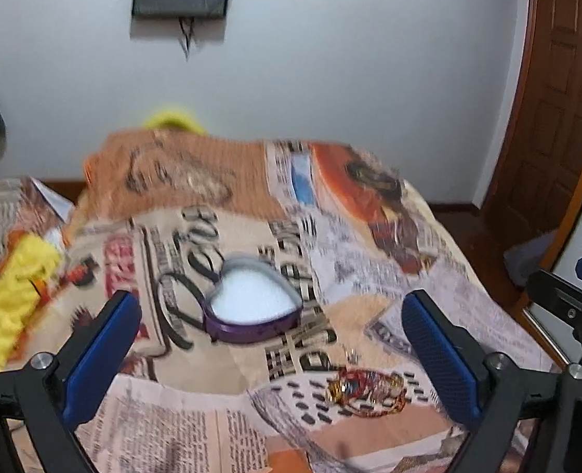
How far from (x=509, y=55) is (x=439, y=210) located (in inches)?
48.81

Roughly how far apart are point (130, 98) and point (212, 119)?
39.6cm

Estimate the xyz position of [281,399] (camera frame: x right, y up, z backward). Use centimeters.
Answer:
(-0.6, -12.5, -22.3)

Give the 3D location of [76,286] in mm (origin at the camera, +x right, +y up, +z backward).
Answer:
(-232, -61, -290)

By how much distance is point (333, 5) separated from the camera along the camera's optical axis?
3.867 ft

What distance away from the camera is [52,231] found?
55.8 centimetres

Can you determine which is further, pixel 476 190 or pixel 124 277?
pixel 476 190

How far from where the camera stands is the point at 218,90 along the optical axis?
1.284 meters

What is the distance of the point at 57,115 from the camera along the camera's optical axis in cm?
109.8

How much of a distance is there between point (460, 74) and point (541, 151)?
0.710 metres

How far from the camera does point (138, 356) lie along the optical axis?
0.240 m

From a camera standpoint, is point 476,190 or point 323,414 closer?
point 323,414

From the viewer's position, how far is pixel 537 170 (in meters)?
1.527

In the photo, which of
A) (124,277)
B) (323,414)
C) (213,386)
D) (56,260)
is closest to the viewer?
(323,414)

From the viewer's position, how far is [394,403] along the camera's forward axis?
0.749 ft

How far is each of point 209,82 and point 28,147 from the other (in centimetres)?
96.9

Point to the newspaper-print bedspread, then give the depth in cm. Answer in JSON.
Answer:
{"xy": [187, 420], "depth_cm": 20.6}

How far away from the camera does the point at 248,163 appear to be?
2.538 feet

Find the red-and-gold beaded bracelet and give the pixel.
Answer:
(367, 386)

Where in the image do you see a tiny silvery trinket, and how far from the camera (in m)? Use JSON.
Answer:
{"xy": [352, 356], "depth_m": 0.275}
